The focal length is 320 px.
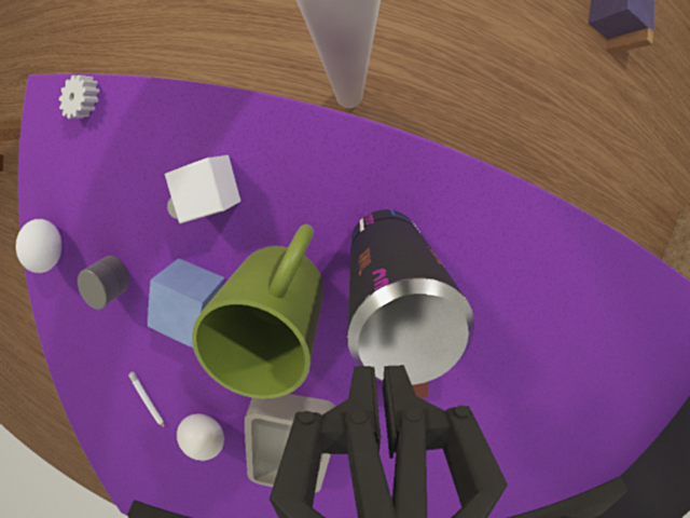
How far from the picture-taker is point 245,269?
8.26 inches

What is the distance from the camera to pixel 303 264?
0.237 metres

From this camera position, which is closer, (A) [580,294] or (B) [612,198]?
(A) [580,294]

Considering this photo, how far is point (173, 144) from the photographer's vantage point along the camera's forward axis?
0.221 metres

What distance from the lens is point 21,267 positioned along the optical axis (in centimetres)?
127.7

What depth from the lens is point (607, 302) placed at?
262mm

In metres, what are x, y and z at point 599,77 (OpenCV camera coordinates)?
(1.077, -0.767, 0.878)

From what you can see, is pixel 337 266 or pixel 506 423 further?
pixel 506 423

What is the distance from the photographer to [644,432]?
0.365m

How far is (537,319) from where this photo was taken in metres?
0.269

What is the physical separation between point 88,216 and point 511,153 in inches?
48.44

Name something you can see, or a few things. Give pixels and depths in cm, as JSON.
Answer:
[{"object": "mug", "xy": [257, 336], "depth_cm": 24.8}, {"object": "gear", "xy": [79, 96], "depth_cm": 18.5}, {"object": "cylinder", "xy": [102, 282], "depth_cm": 22.7}, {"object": "ball", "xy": [201, 436], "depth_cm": 28.4}, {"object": "block", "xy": [180, 299], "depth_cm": 21.7}, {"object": "can", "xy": [403, 301], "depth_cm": 11.4}]

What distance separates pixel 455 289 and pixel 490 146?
111.6 centimetres

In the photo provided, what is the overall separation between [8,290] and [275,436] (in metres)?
2.560

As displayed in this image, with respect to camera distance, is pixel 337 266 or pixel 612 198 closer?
pixel 337 266

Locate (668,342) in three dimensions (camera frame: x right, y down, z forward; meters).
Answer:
(0.484, 0.125, 0.285)

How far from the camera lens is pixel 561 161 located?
102.6cm

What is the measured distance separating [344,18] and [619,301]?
416 mm
